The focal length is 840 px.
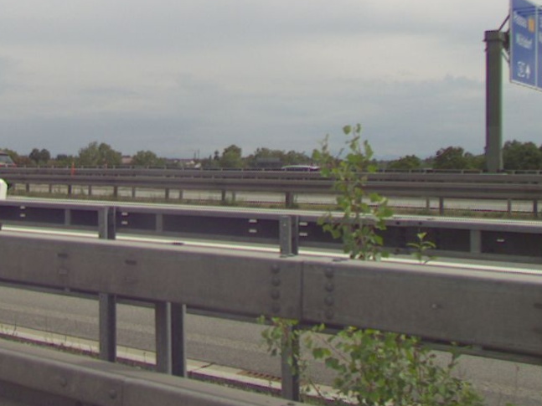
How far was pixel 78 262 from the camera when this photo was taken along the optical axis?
432 inches

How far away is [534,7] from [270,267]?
123 feet

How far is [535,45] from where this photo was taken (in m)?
44.9

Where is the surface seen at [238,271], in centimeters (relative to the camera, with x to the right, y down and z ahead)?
(-43, 81, 1042)

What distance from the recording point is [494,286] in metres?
9.95

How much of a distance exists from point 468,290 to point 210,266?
3.14m

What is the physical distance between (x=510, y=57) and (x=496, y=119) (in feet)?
9.66

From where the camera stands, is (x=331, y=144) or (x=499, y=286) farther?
(x=499, y=286)

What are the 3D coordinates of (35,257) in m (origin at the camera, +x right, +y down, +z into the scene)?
(-3.22, 0.75, 11.22)

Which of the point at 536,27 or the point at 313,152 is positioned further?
the point at 536,27

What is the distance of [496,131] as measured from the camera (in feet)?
132

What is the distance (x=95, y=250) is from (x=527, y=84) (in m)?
34.9

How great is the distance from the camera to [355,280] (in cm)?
999

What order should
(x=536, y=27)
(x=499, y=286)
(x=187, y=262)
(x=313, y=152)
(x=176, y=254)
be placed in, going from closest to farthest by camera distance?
(x=313, y=152) → (x=499, y=286) → (x=187, y=262) → (x=176, y=254) → (x=536, y=27)

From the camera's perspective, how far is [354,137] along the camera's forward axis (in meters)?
4.11

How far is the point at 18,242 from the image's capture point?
1323cm

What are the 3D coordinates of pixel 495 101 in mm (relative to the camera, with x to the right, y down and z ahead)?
(9649, -4438, 40075)

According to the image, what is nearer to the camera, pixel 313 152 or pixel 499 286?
pixel 313 152

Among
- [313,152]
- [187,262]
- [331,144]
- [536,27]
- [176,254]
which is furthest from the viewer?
[536,27]

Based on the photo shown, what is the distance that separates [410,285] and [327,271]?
3.94 feet

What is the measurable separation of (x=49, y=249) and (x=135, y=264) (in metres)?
2.21

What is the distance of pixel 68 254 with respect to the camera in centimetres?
1156

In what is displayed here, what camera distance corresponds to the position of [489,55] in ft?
131
